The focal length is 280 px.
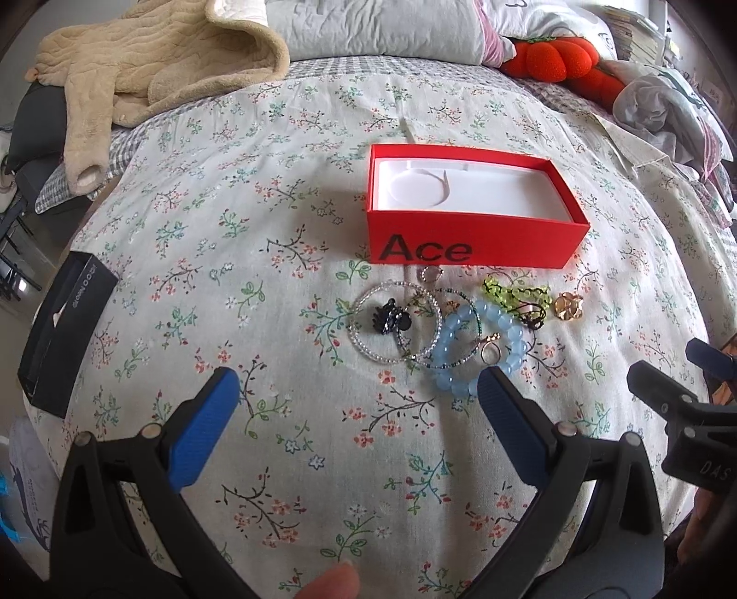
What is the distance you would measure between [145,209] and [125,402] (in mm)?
253

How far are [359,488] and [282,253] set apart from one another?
0.188 metres

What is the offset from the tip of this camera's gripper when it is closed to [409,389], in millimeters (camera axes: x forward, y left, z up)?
(45, -35, -30)

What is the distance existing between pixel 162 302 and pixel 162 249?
7.3cm

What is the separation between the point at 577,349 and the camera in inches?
6.63

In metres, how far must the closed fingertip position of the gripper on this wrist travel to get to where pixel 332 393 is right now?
0.057

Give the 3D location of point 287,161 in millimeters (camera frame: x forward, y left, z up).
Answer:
(317, 85, 158)

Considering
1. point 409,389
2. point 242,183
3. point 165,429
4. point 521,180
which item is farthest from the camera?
point 242,183

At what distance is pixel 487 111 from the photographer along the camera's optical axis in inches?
14.62

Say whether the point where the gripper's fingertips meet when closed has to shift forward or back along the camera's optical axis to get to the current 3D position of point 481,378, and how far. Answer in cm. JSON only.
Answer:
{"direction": "back", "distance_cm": 2.4}

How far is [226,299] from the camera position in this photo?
21.5 cm

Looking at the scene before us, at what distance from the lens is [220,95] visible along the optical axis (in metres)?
0.418

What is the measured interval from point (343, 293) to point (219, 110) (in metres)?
0.453

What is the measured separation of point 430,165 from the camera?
22.9 cm

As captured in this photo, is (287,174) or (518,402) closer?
(518,402)

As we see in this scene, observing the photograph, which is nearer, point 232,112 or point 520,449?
point 520,449

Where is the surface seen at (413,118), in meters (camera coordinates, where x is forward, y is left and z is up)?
(0.382, -0.090, 0.270)

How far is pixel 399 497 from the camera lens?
0.133 m

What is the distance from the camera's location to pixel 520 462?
67 millimetres

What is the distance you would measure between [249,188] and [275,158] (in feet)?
0.207

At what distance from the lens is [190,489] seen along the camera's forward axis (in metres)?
0.131

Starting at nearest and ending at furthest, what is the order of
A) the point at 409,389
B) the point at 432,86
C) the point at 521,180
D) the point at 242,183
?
1. the point at 409,389
2. the point at 521,180
3. the point at 242,183
4. the point at 432,86

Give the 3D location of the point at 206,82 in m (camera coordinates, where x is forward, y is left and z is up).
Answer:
(0.415, 0.316, 0.439)

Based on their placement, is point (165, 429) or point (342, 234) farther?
point (342, 234)

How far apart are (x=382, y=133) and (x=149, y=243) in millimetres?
340

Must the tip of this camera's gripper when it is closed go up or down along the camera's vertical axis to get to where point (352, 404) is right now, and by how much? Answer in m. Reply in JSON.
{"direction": "down", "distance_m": 0.037}

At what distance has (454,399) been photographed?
0.167 m
